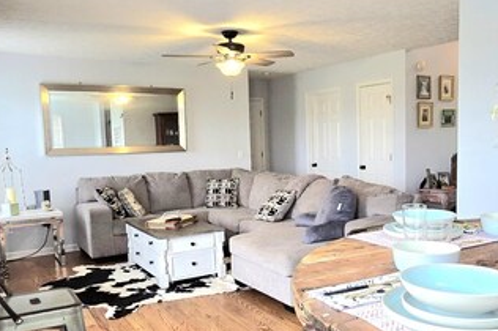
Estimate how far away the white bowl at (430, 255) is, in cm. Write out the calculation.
Edge pixels: (392, 259), (460, 248)
Real size ≈ 18.4 cm
Apparent size = √((460 - 392)² + (259 - 248)²) = 69 px
Focal length ≈ 510 px
Distance from the camera = focal length × real size / apparent size = 510 × 18.4 / 69 = 136.0 cm
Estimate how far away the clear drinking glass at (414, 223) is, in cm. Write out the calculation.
Edge pixels: (414, 202), (414, 239)
Real size ≈ 12.8 cm
Apparent size = 239 - 202 = 37 px
Distance from the camera = focal length × real size / apparent size = 510 × 12.8 / 37 = 176.4 cm
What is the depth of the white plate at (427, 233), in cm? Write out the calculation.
Edge pixels: (383, 230), (462, 232)
Real size ≈ 28.6 cm
Apparent size = √((462 - 383)² + (232 - 230)²) = 79 px
Distance from the camera = focal length × real size / apparent size = 510 × 28.6 / 79 = 184.6 cm
